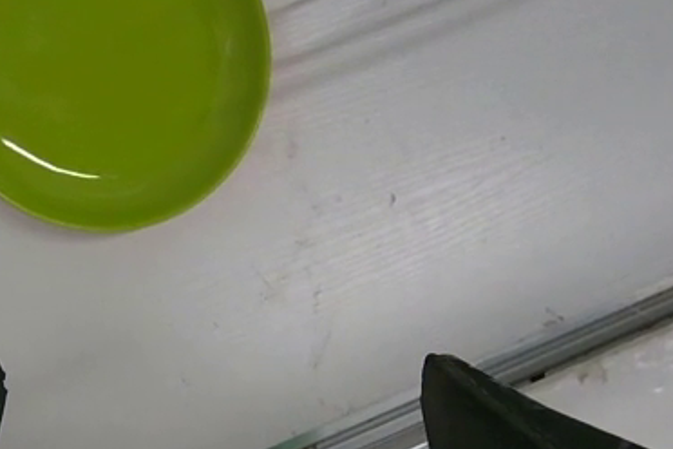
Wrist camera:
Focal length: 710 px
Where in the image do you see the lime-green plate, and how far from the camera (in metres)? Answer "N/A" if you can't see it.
x=98, y=42, 0.321 m
